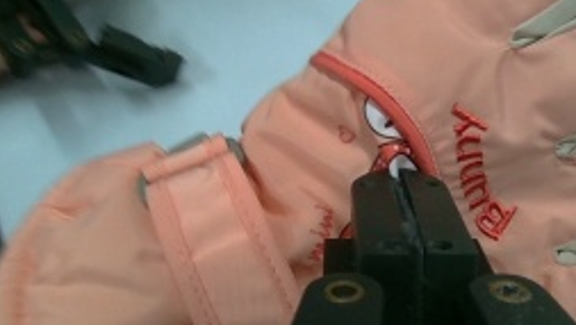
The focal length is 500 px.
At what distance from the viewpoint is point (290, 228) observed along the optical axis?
0.112m

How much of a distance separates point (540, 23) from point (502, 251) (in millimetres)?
55

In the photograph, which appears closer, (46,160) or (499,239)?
(499,239)

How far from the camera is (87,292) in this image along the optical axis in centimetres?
10.7

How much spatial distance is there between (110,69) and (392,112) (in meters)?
0.195

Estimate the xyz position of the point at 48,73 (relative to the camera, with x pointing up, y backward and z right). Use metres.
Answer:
(0.051, -0.311, -0.138)

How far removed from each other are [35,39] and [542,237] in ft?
0.789

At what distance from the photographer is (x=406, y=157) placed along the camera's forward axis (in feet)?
0.362

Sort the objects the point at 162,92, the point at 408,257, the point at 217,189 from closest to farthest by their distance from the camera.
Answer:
the point at 408,257 < the point at 217,189 < the point at 162,92

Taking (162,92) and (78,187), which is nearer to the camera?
(78,187)

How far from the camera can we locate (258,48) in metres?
0.270

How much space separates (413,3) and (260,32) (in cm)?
16.8

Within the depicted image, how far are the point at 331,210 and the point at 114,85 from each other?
0.212 metres

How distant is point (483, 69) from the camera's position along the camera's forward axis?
109mm

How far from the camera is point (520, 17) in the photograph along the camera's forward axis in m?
0.111

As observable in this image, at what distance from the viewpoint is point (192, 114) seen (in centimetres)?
26.2

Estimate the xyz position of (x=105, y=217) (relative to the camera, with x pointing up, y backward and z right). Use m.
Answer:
(-0.012, -0.116, -0.040)

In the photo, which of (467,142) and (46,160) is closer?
(467,142)

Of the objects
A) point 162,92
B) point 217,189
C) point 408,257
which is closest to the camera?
point 408,257

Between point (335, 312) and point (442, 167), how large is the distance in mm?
61

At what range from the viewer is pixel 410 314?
74 mm

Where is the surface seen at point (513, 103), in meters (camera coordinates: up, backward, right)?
(0.014, -0.108, 0.052)

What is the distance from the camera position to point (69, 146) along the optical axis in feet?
0.914
